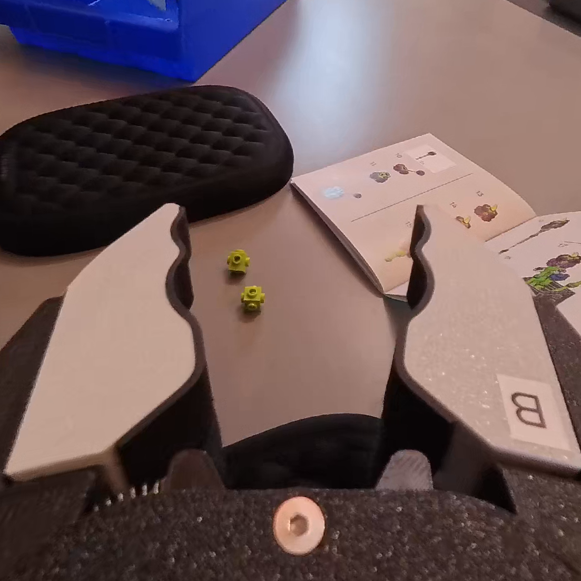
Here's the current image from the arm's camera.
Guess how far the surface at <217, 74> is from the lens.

34.8 cm

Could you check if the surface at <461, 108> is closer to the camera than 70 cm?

Yes

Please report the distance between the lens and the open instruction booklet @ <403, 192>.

25.5 cm

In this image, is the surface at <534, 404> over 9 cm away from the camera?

No

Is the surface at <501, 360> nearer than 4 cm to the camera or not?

No

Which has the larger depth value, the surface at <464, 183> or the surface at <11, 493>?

The surface at <464, 183>

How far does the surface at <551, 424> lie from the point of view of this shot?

6.7 cm

